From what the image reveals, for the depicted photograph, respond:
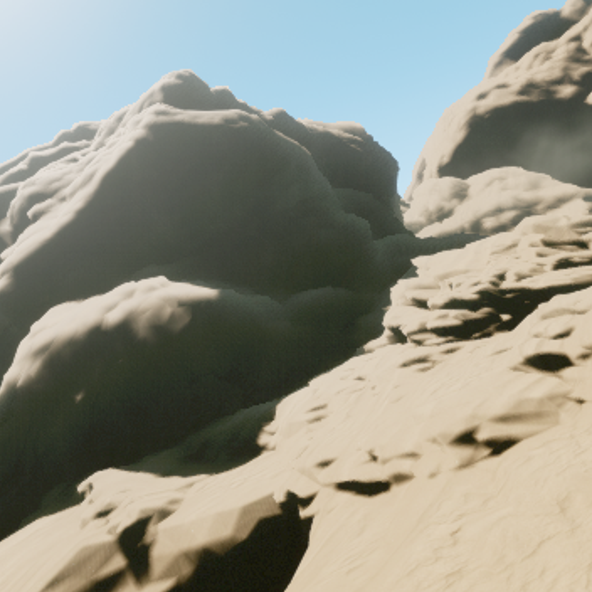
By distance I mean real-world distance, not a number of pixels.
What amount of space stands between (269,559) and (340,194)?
42.3 m

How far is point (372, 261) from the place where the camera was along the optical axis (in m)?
36.4

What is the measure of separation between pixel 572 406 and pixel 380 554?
490cm

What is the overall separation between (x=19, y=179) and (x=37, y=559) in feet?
137

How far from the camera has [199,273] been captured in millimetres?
32079

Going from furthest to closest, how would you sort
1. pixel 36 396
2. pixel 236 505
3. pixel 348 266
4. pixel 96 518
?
pixel 348 266
pixel 36 396
pixel 96 518
pixel 236 505

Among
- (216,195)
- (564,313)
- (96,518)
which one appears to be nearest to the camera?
(564,313)

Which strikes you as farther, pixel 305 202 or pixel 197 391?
pixel 305 202

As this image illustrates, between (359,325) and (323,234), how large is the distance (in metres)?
8.89

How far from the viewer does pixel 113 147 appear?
1550 inches

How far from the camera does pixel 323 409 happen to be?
17788 millimetres

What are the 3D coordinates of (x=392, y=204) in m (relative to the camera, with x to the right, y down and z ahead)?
(11.82, -11.26, 63.45)

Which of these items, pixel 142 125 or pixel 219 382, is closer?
pixel 219 382

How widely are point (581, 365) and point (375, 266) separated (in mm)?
25542

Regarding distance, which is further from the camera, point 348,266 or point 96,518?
point 348,266

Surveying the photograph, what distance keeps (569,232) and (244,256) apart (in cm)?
2115

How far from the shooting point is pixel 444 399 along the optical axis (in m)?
11.7

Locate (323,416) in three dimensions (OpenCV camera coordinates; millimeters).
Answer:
(948, 3711, 17490)

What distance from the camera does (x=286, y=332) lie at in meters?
27.0

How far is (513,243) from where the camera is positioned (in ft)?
64.1

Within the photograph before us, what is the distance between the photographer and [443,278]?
805 inches

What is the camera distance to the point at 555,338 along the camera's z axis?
12331 mm

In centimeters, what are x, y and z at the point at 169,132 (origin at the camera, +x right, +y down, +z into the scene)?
(-909, -1203, 3879)
